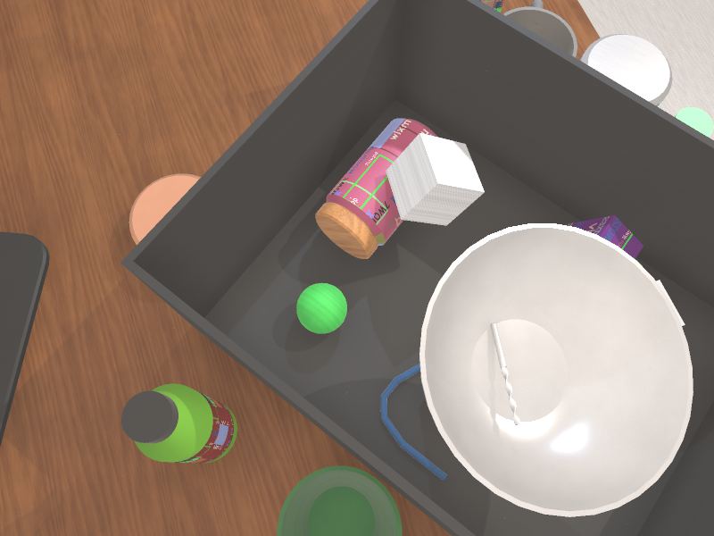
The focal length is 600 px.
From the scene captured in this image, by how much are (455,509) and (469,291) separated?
0.194 metres

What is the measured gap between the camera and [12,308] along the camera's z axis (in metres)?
0.520

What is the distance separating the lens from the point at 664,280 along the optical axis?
0.539m

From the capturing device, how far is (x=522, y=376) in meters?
0.406

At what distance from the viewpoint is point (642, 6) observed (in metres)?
1.455

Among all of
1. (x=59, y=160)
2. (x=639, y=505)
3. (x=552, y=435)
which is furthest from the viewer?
(x=59, y=160)

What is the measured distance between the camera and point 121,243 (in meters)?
0.550

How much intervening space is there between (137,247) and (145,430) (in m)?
0.110

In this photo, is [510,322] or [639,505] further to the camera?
[639,505]

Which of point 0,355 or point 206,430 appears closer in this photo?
point 206,430

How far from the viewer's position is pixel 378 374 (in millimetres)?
511

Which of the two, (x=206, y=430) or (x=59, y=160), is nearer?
(x=206, y=430)

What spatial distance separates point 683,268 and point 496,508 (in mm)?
258

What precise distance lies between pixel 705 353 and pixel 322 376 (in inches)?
13.08

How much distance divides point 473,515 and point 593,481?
0.143 metres

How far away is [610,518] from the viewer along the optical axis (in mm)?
476

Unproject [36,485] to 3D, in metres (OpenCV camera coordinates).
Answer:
(-0.260, 0.176, 0.484)

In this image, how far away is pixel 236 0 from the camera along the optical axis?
638 millimetres

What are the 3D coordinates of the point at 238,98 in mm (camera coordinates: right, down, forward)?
(-119, -170, 600)

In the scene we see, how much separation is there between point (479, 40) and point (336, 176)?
0.183 metres

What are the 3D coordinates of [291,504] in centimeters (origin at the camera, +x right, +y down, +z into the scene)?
(-4.6, 16.4, 41.6)

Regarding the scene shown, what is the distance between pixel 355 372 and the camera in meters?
0.511

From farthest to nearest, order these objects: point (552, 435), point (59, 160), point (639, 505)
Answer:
point (59, 160)
point (639, 505)
point (552, 435)
